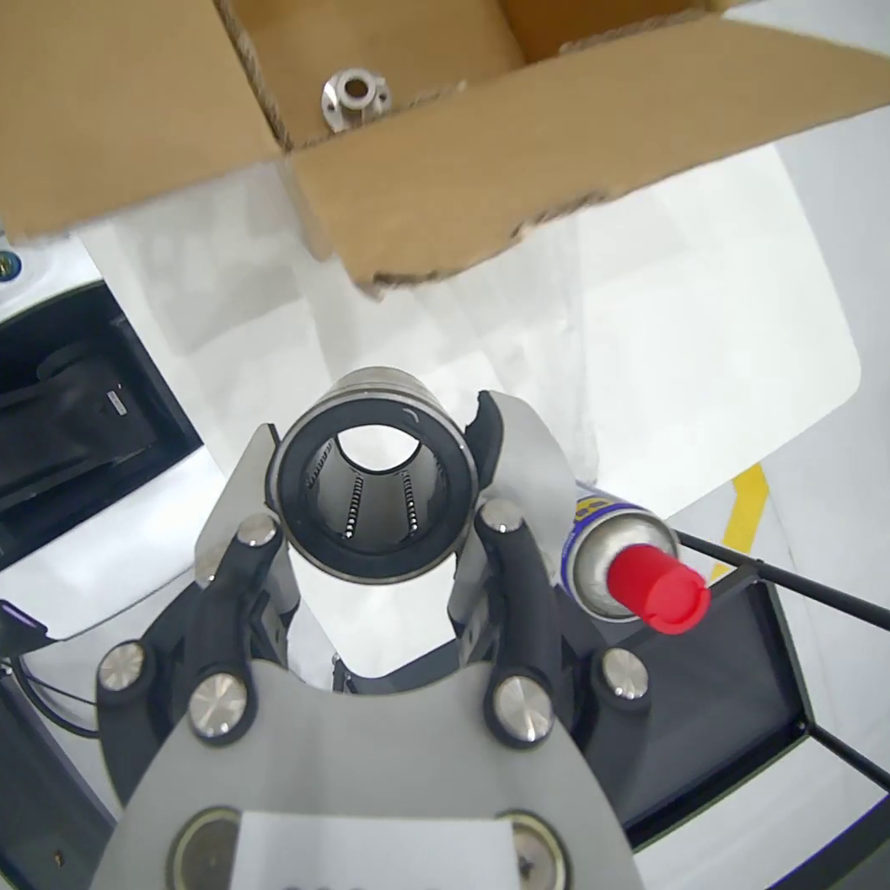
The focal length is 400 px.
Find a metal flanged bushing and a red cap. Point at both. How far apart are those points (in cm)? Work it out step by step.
Metal flanged bushing: pixel (356, 97), depth ~ 30.5 cm
Red cap: pixel (649, 582), depth ~ 17.4 cm
Difference in the image plane ~ 36.2 cm
Depth difference = 30.5 - 17.4 = 13.1 cm
Straight-line distance = sqrt(difference in the image plane**2 + depth difference**2) = sqrt(36.2**2 + 13.1**2) = 38.5 cm
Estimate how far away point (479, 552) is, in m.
0.08
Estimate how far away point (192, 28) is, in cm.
16.4
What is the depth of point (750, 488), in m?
1.03
